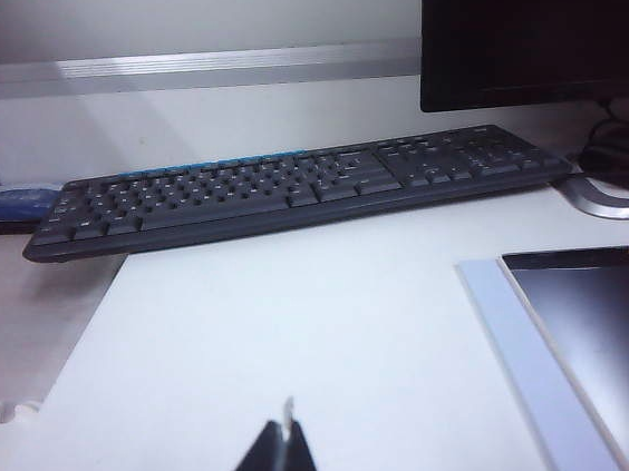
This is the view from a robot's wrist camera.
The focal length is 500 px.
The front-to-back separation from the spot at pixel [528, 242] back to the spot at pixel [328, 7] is 17.6 centimeters.
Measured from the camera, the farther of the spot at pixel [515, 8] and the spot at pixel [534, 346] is the spot at pixel [515, 8].
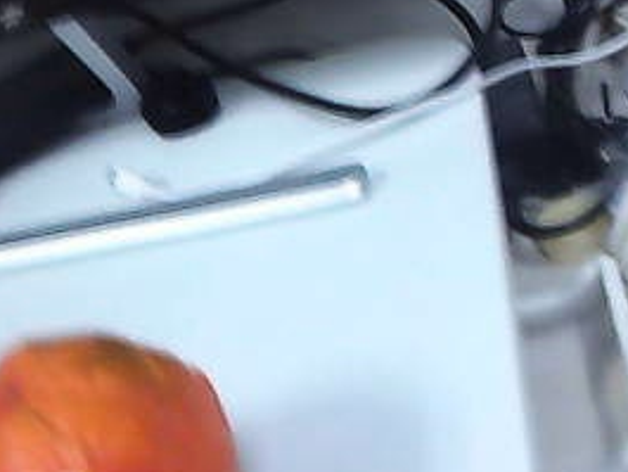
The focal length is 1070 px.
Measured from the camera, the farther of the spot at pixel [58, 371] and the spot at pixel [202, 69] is the spot at pixel [202, 69].
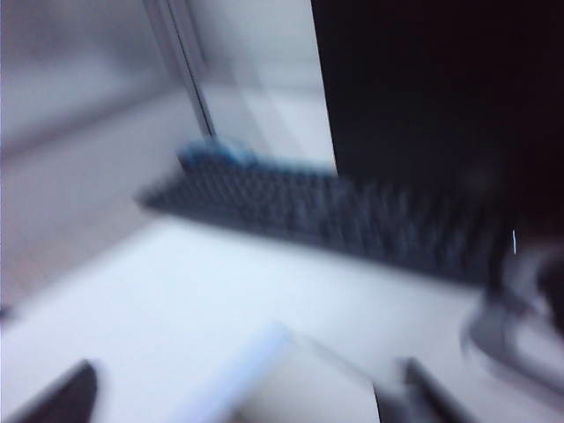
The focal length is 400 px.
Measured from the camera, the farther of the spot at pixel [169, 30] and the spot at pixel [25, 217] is the spot at pixel [169, 30].
